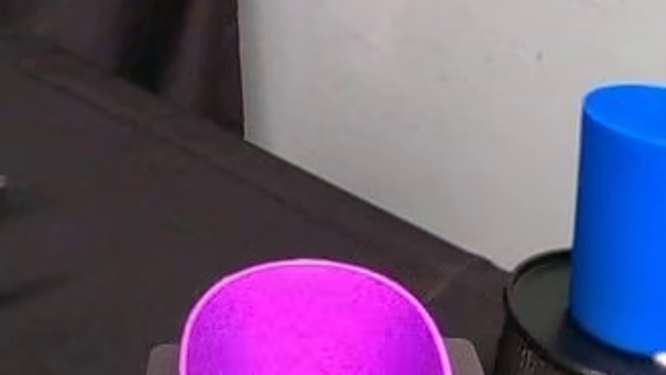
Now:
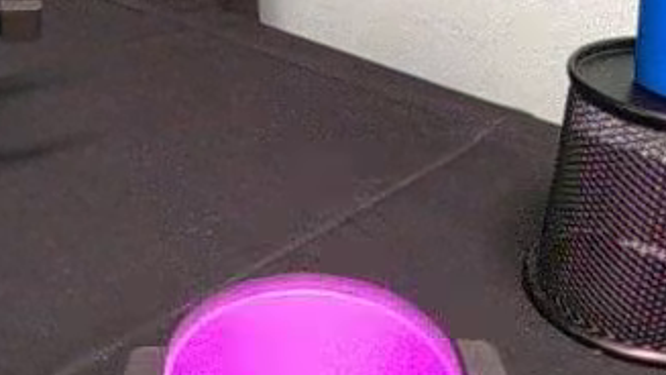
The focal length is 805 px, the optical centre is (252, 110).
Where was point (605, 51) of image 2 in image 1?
[544, 265]
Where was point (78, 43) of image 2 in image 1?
[54, 158]
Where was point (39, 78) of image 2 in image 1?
[12, 203]
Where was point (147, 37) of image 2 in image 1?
[123, 152]
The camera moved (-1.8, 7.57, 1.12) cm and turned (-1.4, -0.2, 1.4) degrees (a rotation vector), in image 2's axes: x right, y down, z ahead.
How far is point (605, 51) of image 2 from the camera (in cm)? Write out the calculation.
Match in image 1: (544, 265)
Lens distortion: small
With the camera's turn undone = (544, 265) rotated by (1.4, 0.2, -1.4) degrees = (549, 238)
Shift in y = 238 − 51 = 187 px
Pixels from centre = 238 − 110 = 128 px
Depth = (focal length × move down − pixels from centre × move ahead) / shift = (805 × 7.57 − 128 × 1.12) / 187 = (6093.85 − 143.36) / 187 = 5950.49 / 187 = 31.8 cm
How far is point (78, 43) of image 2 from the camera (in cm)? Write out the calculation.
Match in image 1: (54, 158)
Lens distortion: small
With the camera's turn undone = (54, 158) rotated by (1.4, 0.2, -1.4) degrees = (58, 143)
Shift in y = 143 − 43 = 100 px
Pixels from centre = 143 − 110 = 33 px
Depth = (focal length × move down − pixels from centre × move ahead) / shift = (805 × 7.57 − 33 × 1.12) / 100 = (6093.85 − 36.96) / 100 = 6056.89 / 100 = 60.6 cm
